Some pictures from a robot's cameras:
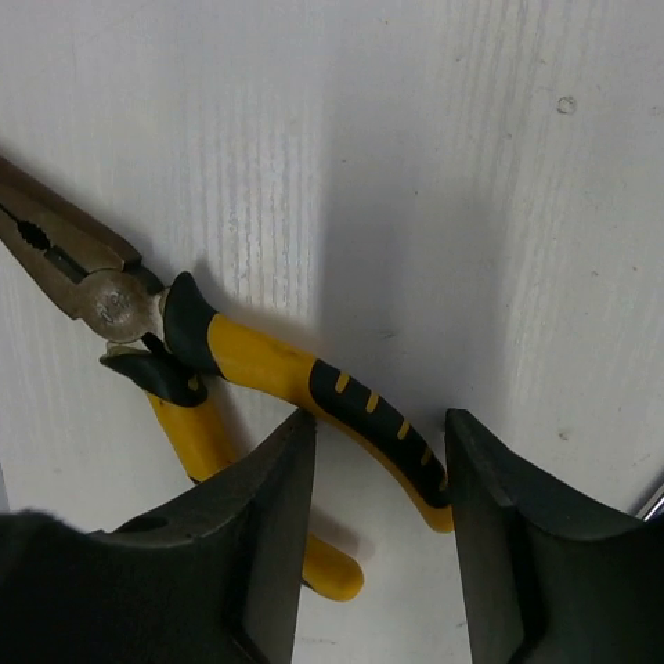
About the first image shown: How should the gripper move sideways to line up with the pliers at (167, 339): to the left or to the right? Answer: left
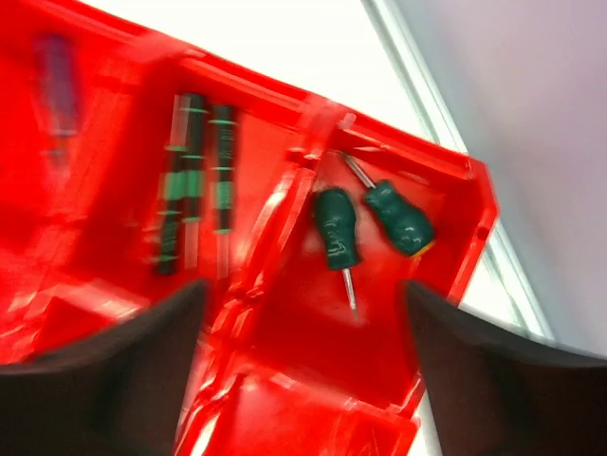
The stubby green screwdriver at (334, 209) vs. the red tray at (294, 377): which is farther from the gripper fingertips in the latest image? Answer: stubby green screwdriver
